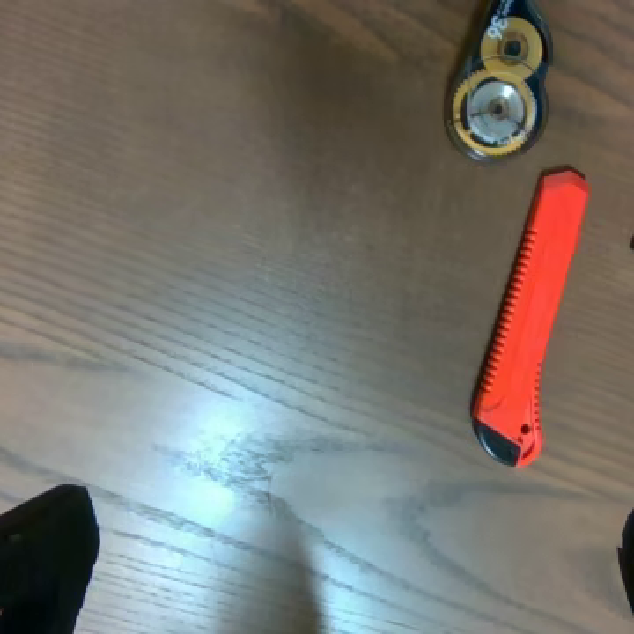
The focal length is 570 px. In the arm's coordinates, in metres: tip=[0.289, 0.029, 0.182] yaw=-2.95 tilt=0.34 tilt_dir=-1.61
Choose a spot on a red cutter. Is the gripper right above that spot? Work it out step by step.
Red cutter: at (506, 404)
Spot straight below the gripper: (321, 336)
Gap right in the picture ≈ 0.091 m
Gap up in the picture ≈ -0.031 m
Picture right, in the arm's axes = (cos(yaw), sin(yaw)) = (cos(-2.95), sin(-2.95)) = (-0.982, -0.190)
Picture up, in the arm's axes = (-sin(yaw), cos(yaw)) = (0.190, -0.982)
Move = gap right × picture right + gap up × picture up = 0.091 × (-0.982, -0.190) + (-0.031) × (0.190, -0.982) = (-0.095, 0.013) m
Goal = tip + move = (0.289, 0.029) + (-0.095, 0.013) = (0.194, 0.042) m
Distance to move = √((-0.095)² + 0.013²) = 0.096 m
Lined up (within 0.02 m)? 0.096 ≥ 0.02, so no
